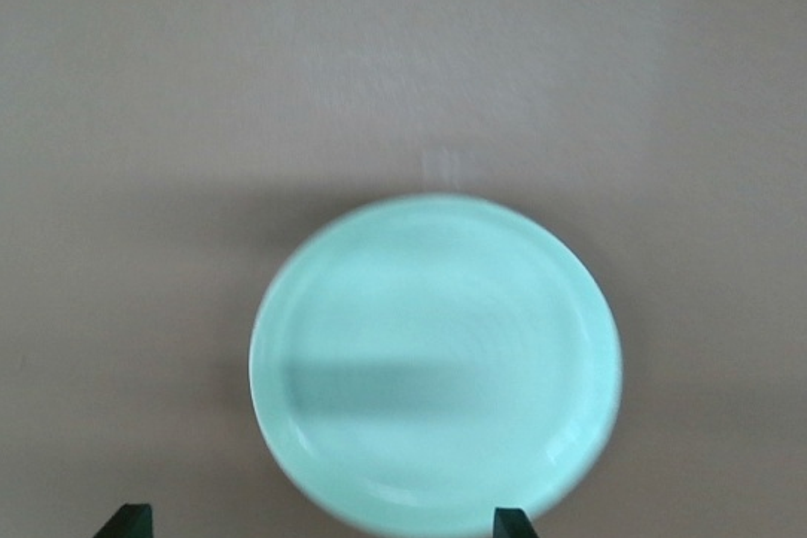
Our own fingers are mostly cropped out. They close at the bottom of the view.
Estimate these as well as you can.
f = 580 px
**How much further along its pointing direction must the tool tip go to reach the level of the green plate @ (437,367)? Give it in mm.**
146mm

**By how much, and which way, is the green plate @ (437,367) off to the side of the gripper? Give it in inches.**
right: 2.0in

